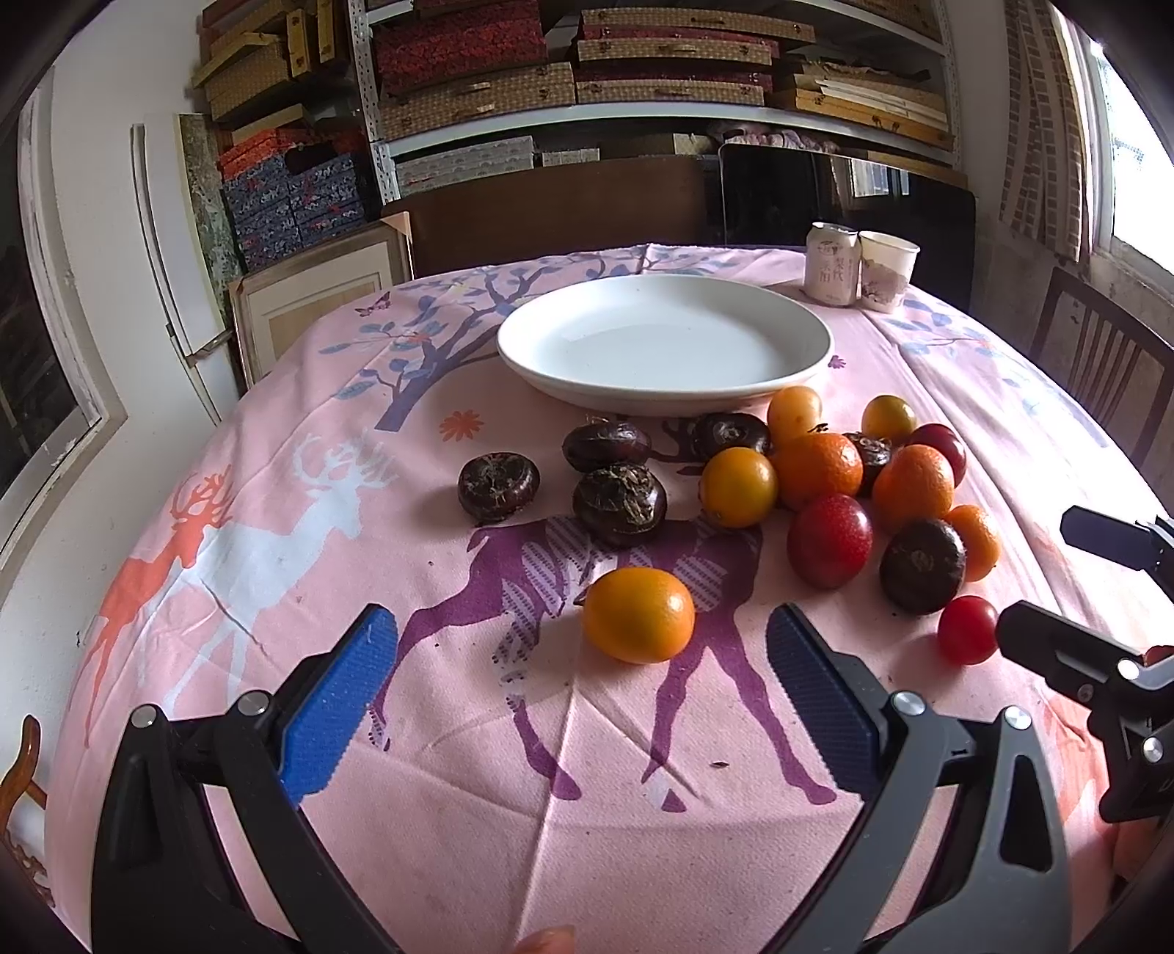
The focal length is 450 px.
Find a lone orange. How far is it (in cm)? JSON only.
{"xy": [640, 613], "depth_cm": 14.7}
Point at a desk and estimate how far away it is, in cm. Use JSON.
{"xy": [255, 586], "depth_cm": 19.9}
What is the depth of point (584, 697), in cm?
15.3
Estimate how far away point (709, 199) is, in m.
1.022
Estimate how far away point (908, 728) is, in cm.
5.5
